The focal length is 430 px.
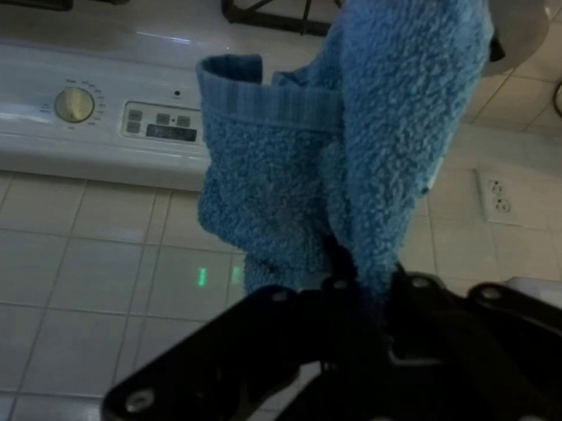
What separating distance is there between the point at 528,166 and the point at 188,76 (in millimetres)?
681

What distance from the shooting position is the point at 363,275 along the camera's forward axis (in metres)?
0.132

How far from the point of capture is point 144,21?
28.45 inches

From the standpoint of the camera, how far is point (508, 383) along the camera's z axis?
0.258 ft

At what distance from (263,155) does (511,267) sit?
751 millimetres

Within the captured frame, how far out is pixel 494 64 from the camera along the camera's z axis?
0.712 meters

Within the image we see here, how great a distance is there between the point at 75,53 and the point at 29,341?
430 millimetres

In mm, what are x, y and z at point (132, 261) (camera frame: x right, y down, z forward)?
(-224, 77, 648)

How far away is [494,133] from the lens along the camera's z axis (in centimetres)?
88.5

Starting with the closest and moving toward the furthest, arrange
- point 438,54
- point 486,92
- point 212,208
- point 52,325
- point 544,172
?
1. point 438,54
2. point 212,208
3. point 52,325
4. point 486,92
5. point 544,172

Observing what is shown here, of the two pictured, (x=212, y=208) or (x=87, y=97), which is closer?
(x=212, y=208)

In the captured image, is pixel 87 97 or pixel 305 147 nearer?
pixel 305 147

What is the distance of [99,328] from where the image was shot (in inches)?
23.58

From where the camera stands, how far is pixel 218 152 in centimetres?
15.4

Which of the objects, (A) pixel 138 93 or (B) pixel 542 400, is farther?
(A) pixel 138 93

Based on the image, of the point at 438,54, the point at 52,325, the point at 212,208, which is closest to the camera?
the point at 438,54

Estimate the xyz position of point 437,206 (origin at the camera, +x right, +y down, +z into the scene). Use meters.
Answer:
(0.288, -0.008, 0.790)

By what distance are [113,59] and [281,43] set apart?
27.9 cm

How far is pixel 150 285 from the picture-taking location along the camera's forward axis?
0.639 meters

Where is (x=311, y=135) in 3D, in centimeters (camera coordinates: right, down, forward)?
(1.0, -2.4, 14.0)

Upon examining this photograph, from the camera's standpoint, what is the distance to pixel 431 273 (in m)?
0.730

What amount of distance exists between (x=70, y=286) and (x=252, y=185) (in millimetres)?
560

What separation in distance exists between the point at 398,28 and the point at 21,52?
71.2 cm
